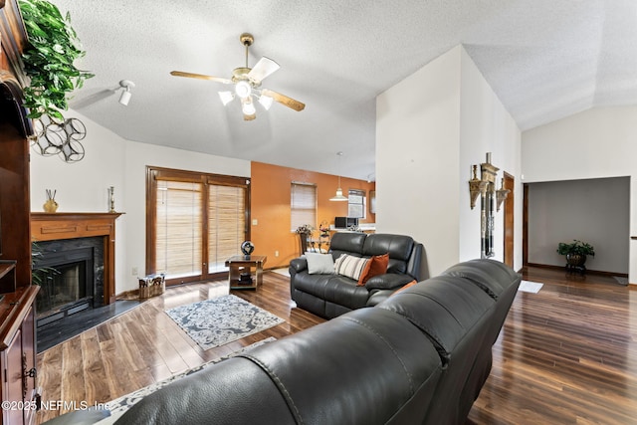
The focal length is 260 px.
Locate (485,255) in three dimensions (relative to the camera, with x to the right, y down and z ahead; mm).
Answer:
(2300, 591, 3615)

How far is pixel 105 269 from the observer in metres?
3.77

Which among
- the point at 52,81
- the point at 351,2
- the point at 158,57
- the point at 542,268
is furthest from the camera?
the point at 542,268

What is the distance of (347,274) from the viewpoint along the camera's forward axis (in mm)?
3330

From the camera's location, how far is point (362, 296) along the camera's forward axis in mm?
2822

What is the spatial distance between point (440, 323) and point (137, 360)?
273 centimetres

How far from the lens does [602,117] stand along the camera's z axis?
5.15 m

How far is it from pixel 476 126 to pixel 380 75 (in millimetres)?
1372

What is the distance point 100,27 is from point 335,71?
227 cm

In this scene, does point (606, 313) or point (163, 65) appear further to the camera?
point (606, 313)

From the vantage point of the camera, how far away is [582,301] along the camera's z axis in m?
3.99

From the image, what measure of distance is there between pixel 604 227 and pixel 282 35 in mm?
7657

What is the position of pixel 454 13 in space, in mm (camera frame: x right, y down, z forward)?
(1223, -1793, 2359)

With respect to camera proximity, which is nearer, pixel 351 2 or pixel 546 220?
pixel 351 2

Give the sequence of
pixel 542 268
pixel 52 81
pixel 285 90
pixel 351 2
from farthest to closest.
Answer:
pixel 542 268, pixel 285 90, pixel 351 2, pixel 52 81

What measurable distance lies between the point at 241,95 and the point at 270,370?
2.55 m

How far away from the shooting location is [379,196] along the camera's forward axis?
3738 millimetres

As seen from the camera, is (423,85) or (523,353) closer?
(523,353)

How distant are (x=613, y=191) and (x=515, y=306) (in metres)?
4.41

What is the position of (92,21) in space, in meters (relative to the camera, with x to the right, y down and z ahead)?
(-1.93, -1.63, 2.23)

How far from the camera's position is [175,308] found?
3.65m

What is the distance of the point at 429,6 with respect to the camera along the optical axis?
2.26 meters

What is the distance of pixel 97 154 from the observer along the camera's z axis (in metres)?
3.70
